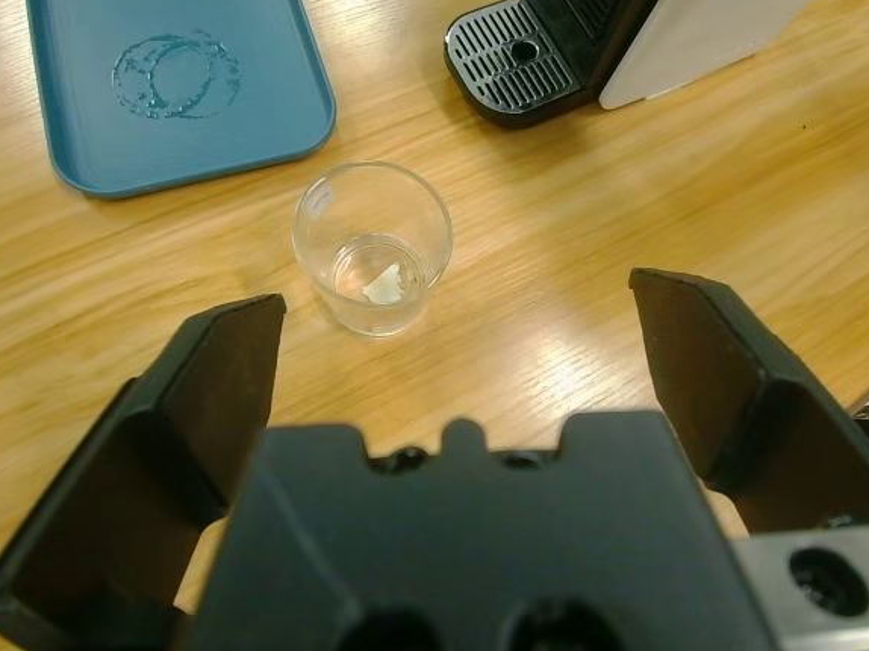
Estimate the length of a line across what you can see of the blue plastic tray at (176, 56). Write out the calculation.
True size ~ 17.2 cm
Edge pixels: (37, 72), (309, 30)
Size in the image = sqrt((309 - 37)**2 + (72 - 30)**2) = 275 px
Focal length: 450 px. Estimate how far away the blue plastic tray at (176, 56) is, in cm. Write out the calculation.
Distance = focal length * true size / size in the image = 450 * 17.2 / 275 = 28.1 cm
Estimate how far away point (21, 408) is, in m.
0.239
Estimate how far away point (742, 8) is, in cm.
28.1
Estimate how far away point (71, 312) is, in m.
0.253
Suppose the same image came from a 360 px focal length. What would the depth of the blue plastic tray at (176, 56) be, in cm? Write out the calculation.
Distance = focal length * true size / size in the image = 360 * 17.2 / 275 = 22.5 cm
